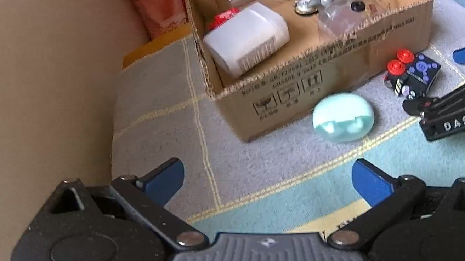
From this photo, how wide is the mint-green round case? -> 5.9 centimetres
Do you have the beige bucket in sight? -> no
Locate the white bottle and estimate the distance from the camera (centimetres). -> (245, 41), 27.9 centimetres
